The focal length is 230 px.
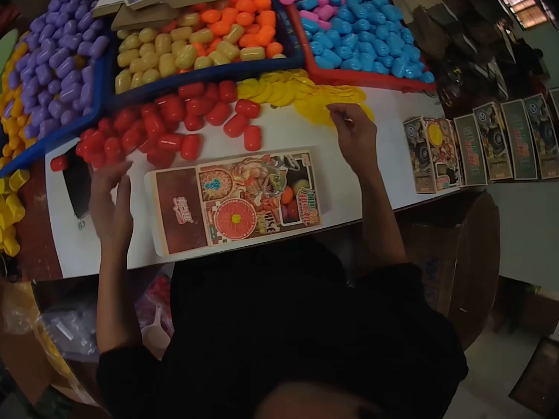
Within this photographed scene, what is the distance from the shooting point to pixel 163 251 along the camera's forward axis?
29.1 centimetres

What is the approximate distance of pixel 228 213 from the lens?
335mm

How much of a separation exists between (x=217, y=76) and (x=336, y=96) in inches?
9.44

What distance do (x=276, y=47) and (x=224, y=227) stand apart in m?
0.36

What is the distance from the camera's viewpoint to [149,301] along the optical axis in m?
0.80

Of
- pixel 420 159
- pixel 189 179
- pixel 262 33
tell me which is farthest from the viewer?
pixel 420 159

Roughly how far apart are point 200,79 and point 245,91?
88 mm

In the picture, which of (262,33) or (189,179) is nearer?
(189,179)

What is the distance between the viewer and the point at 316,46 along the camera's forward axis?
0.35 m

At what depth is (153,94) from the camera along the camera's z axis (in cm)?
31.4

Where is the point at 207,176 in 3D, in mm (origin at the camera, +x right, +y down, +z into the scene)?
(-107, -49, 325)

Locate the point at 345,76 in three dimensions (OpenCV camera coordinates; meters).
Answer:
(0.137, -0.267, 0.389)

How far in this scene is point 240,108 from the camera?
379 millimetres

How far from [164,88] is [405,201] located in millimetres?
553

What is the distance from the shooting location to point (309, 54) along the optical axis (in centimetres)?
34.9

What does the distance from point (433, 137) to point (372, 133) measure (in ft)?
0.80

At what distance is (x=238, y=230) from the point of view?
1.109 ft

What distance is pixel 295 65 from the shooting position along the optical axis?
366 millimetres

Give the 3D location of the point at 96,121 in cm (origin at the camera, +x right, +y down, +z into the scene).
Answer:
(-32.2, -16.1, 28.4)

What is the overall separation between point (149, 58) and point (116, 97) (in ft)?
0.29

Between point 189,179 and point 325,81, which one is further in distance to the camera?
point 325,81

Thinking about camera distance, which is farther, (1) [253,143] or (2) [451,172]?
(2) [451,172]

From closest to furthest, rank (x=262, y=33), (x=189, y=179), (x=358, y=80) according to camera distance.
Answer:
(x=189, y=179) < (x=262, y=33) < (x=358, y=80)
